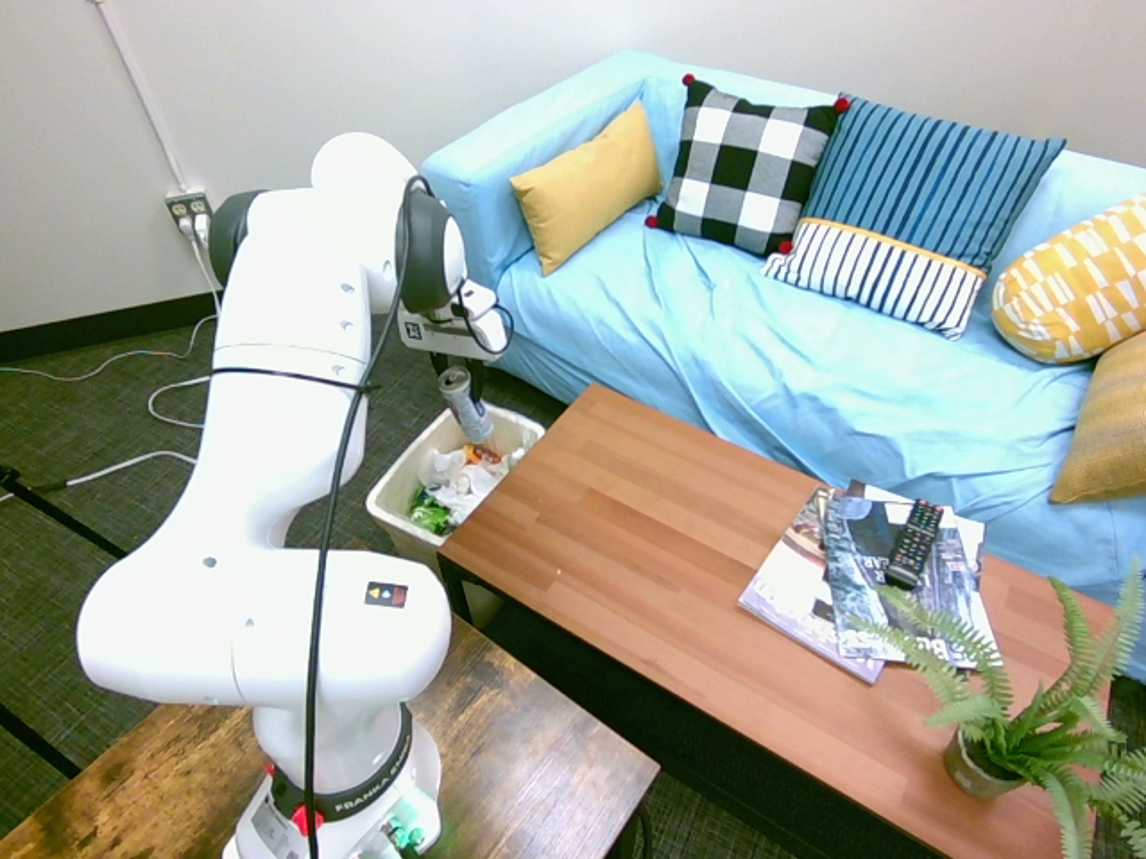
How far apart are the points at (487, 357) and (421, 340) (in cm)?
13.4
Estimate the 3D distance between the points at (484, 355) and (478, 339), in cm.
2.9
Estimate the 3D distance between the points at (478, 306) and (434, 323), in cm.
9.0
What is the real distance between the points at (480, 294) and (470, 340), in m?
0.08
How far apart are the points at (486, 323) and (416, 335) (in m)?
0.15
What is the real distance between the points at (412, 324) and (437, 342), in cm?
5.4
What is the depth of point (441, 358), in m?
1.21
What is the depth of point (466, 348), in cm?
115.9
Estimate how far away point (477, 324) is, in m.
1.11
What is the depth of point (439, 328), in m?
1.17
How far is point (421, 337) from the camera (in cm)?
119.7
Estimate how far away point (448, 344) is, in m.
1.18
